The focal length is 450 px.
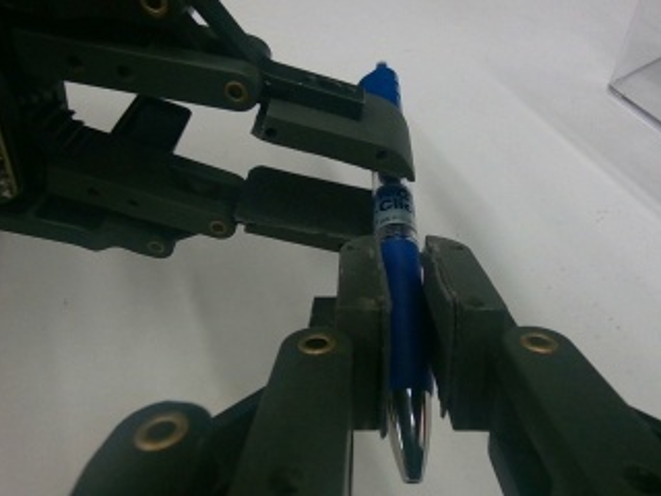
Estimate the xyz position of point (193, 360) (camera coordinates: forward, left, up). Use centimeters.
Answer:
(19.6, 5.8, -4.8)

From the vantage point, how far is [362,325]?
7.2cm

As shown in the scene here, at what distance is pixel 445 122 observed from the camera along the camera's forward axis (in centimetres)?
24.0

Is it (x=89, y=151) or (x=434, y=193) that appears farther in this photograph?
(x=434, y=193)

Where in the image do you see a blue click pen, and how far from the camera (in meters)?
(397, 222), 0.097 meters

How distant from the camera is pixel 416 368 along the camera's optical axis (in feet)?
0.265

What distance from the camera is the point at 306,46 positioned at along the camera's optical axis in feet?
0.990

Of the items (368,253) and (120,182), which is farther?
(120,182)

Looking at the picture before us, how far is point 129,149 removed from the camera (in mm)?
133

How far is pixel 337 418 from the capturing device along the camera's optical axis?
0.053 metres

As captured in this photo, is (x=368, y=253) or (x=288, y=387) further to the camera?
(x=368, y=253)

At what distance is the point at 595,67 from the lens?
23.9 centimetres

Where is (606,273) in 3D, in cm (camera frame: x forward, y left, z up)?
(17.7, -11.4, -1.1)

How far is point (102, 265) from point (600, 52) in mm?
295

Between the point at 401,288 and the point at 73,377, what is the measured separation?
17.8 centimetres

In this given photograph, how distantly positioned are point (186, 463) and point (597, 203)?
20.4 centimetres

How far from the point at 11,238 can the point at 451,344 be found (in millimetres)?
270

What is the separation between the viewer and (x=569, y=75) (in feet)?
0.787
